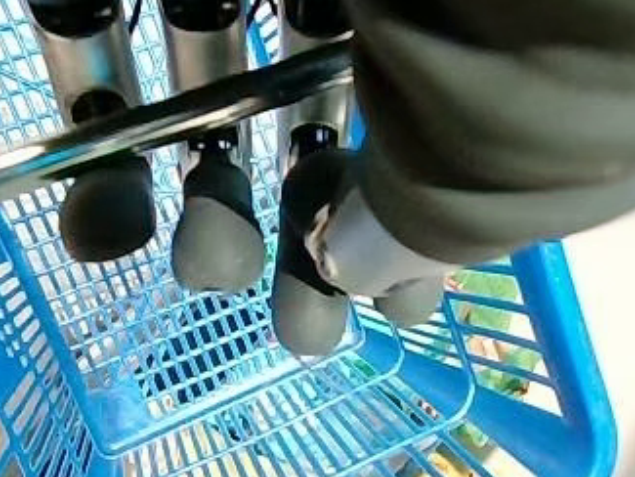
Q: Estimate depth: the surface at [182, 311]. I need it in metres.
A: ~0.476 metres
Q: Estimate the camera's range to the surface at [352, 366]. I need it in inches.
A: ~18.5 inches
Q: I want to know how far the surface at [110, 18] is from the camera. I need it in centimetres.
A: ~10.9 centimetres
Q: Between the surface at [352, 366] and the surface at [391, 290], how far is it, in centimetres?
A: ~36.3 centimetres
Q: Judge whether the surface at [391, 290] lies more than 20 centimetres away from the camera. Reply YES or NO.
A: NO
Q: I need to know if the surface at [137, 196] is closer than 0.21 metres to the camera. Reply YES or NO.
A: YES
